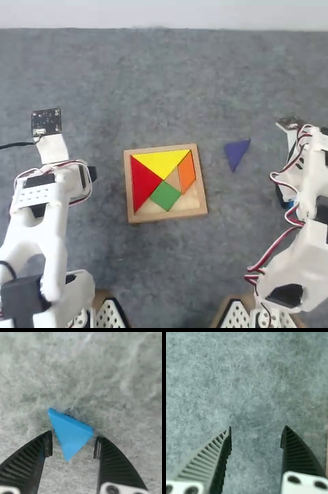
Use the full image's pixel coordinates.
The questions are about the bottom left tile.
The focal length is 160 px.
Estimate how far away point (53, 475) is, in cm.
15.1
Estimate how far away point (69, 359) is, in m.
0.09
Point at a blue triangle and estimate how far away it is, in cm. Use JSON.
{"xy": [70, 433], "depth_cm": 11.1}
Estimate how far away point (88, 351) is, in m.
0.09
